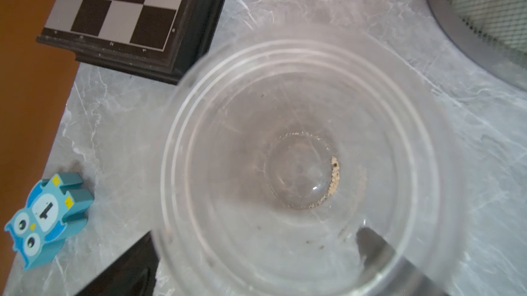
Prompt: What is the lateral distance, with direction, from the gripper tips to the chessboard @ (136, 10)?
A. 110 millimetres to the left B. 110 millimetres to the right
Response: A. 110 millimetres to the left

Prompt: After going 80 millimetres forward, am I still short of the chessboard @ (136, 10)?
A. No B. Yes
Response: B. Yes

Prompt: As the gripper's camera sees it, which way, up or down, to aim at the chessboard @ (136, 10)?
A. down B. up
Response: B. up

